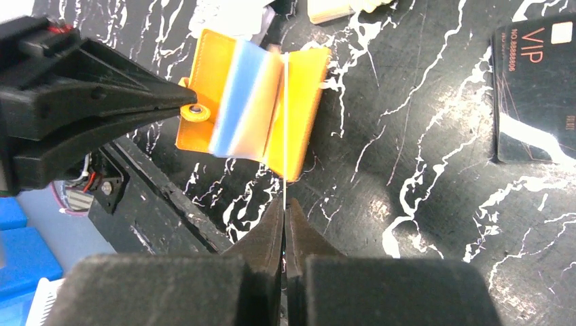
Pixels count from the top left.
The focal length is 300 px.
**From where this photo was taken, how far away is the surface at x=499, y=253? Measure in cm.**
about 19.9cm

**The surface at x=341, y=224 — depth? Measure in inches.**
about 10.0in

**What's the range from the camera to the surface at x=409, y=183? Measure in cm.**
about 22.7cm

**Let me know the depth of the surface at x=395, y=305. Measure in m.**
about 0.030m

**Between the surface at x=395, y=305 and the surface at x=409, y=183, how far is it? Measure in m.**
about 0.213m

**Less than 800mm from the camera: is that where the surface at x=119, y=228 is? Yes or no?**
yes

